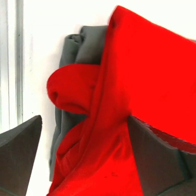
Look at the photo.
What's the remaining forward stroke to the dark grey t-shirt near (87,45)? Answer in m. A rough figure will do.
0.05
